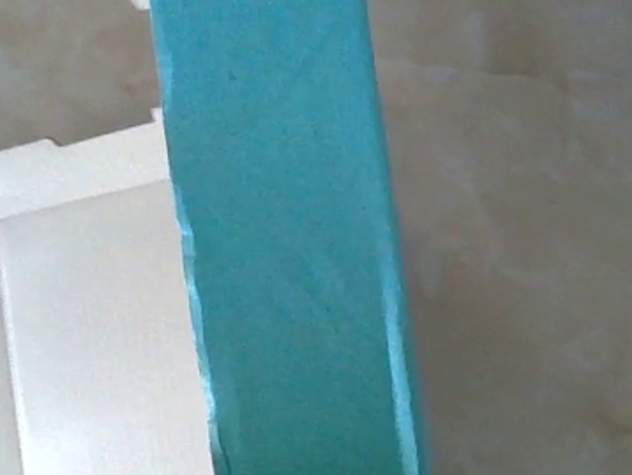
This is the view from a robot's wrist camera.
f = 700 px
Estimate the real-world distance between the spot at pixel (154, 122) and the spot at pixel (408, 385). (Unit: m) Number only.
0.241
Depth of the spot at pixel (408, 385) from the viewer, in m? Number only.
0.076
The spot at pixel (530, 235) from the spot at pixel (338, 103), distance, in m? Number only.
0.191
